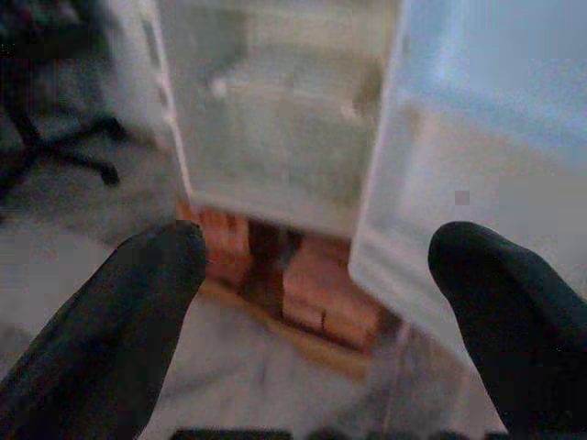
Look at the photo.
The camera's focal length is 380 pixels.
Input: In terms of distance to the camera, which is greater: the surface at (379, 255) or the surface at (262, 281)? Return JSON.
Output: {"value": "surface at (262, 281)"}
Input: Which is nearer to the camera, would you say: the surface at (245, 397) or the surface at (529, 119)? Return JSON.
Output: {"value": "surface at (529, 119)"}
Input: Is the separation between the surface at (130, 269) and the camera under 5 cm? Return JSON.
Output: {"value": false}
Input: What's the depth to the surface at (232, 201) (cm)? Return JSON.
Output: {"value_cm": 86.4}
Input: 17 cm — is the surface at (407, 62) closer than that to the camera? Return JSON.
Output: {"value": false}
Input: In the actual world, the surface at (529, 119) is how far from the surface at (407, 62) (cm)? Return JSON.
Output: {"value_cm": 14.7}
